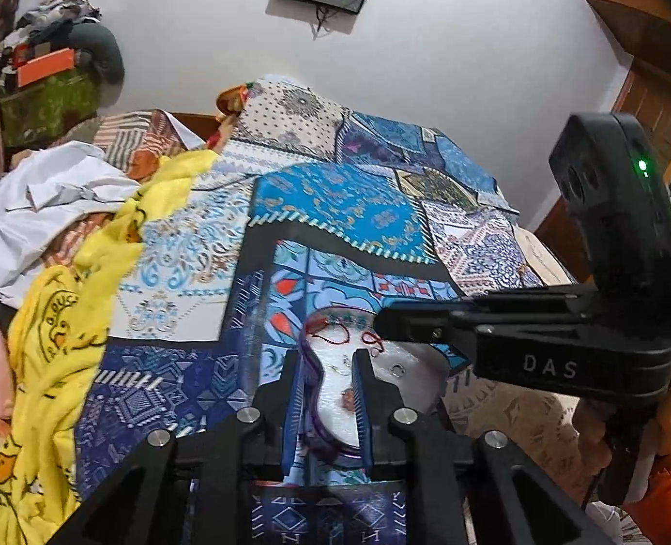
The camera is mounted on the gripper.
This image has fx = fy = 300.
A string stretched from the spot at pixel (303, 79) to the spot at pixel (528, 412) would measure 154.4 cm.
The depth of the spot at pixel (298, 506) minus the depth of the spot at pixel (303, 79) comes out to -112.7 cm.
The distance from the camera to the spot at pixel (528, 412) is 16.4 cm.
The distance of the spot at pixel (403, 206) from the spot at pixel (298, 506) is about 36.9 cm.
